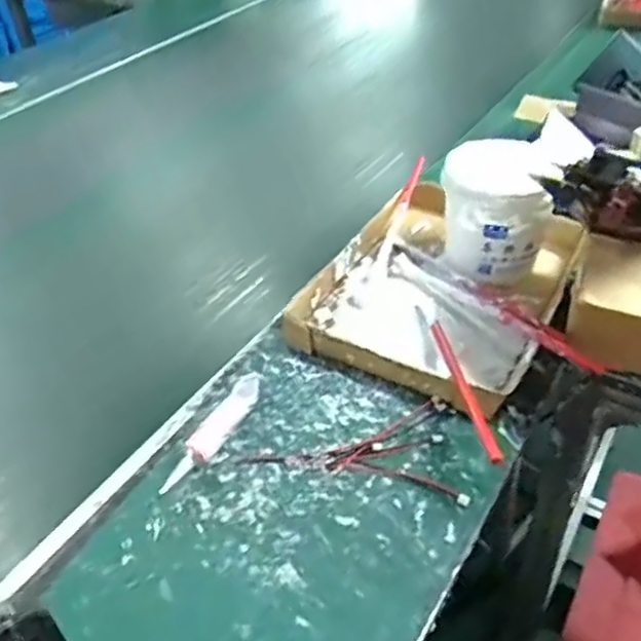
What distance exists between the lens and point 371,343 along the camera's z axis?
27.19 inches

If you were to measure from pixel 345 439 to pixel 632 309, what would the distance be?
0.260 metres

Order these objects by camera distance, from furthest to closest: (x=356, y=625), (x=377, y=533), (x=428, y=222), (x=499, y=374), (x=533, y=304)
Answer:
(x=428, y=222) > (x=533, y=304) > (x=499, y=374) > (x=377, y=533) > (x=356, y=625)

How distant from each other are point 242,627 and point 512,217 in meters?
0.465

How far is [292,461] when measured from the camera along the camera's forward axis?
1.862ft

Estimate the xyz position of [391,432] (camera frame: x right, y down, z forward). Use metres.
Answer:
(0.064, 0.101, 0.593)

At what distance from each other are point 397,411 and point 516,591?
26.09 inches

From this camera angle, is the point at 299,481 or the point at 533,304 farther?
the point at 533,304

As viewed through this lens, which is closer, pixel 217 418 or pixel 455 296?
pixel 217 418

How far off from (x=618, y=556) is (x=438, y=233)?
0.615 meters

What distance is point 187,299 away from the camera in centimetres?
214.9

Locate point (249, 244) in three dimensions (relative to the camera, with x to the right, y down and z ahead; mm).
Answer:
(-224, -237, 2067)

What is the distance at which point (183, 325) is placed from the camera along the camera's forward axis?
2.171 meters

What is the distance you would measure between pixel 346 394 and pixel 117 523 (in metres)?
0.232

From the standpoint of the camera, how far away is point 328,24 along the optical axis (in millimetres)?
2689

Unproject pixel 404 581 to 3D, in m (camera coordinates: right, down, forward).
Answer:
(0.061, 0.192, 0.482)

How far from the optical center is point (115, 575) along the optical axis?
1.628 ft

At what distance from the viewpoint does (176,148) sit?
2.026 meters

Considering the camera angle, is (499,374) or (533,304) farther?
(533,304)

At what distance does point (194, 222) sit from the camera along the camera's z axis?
212.3 centimetres

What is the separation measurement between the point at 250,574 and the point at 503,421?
0.258 m

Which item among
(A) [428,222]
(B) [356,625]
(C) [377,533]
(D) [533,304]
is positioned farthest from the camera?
(A) [428,222]

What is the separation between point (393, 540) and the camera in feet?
1.669
